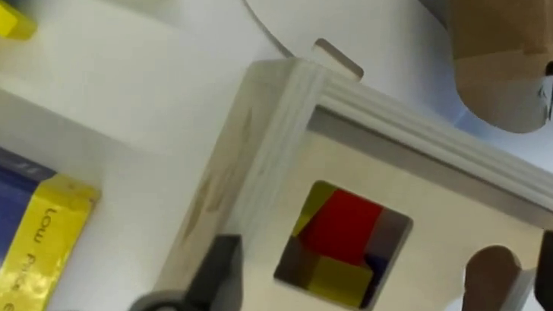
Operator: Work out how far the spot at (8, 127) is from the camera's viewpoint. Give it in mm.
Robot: Approximately 273 millimeters.
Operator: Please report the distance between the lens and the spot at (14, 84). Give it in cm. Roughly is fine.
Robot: Approximately 27 centimeters.
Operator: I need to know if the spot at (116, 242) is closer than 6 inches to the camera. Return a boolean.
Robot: False
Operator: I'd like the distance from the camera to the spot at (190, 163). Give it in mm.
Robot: Approximately 287 millimeters.
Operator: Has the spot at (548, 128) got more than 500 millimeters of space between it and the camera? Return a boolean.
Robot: False
